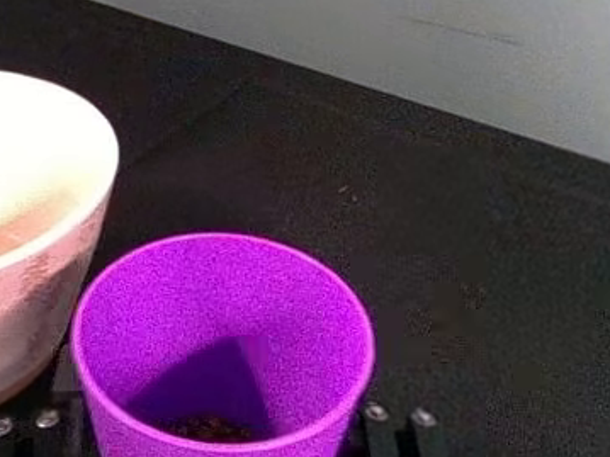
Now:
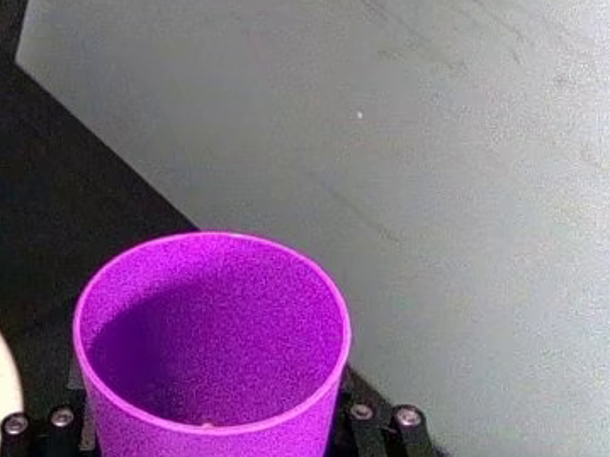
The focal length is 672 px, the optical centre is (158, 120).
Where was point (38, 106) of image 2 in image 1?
[102, 17]
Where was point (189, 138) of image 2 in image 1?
[275, 37]
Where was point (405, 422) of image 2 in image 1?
on the gripper
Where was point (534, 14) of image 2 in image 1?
out of view
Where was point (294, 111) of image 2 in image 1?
out of view
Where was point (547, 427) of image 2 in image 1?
out of view
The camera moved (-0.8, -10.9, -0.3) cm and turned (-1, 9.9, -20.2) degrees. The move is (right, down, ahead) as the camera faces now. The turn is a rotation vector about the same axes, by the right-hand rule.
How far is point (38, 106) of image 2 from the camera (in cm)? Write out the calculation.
Match in image 1: (102, 17)
Lens distortion: small
Corrected for the turn = (102, 17) rotated by (1, -9.9, 20.2) degrees = (27, -32)
Shift in y = -32 - 106 = -138 px
Pixels from centre = -32 - 120 = -152 px
Depth = (focal length * move down - pixels from centre * move ahead) / shift = (672 * (-10.9) - (-152) * (-0.3)) / (-138) = (-7324.8 - 45.6) / (-138) = -7370.4 / (-138) = 53.4 cm
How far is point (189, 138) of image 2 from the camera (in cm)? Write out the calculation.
Match in image 1: (275, 37)
Lens distortion: small
Corrected for the turn = (275, 37) rotated by (1, -9.9, 20.2) degrees = (183, 52)
Shift in y = 52 - 138 = -86 px
Pixels from centre = 52 - 120 = -68 px
Depth = (focal length * move down - pixels from centre * move ahead) / shift = (672 * (-10.9) - (-68) * (-0.3)) / (-86) = (-7324.8 - 20.4) / (-86) = -7345.2 / (-86) = 85.4 cm
